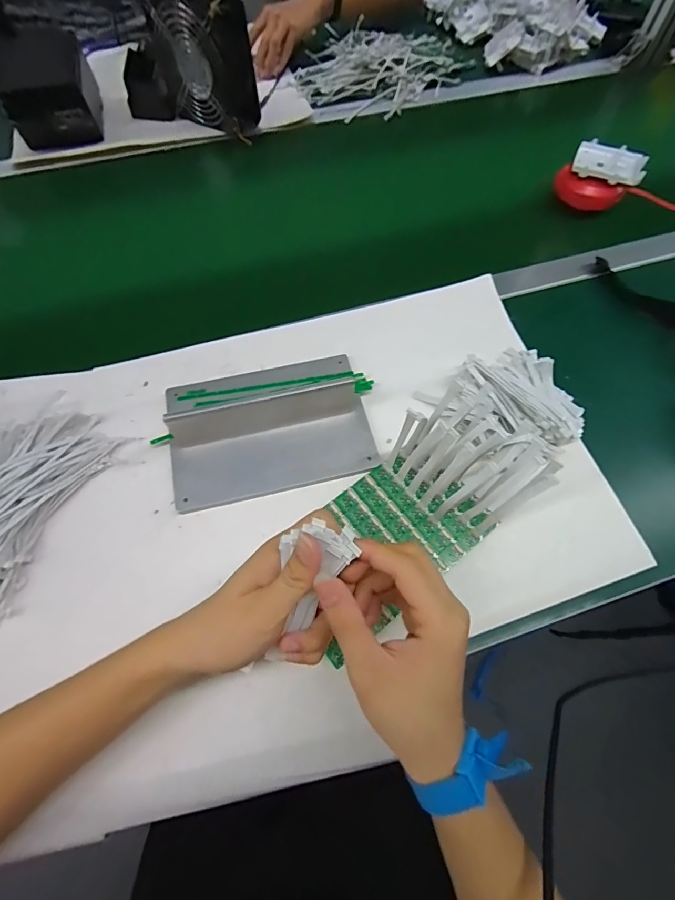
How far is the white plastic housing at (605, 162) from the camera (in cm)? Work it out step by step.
Endpoints: (574, 155), (645, 172)
Actual span ≈ 10.0 cm
Span in the image = √((645 − 574)² + (172 − 155)²) = 73 px
Focal length ≈ 410 px
Depth = focal length × actual span / span in the image = 410 × 10.0 / 73 = 56.2 cm
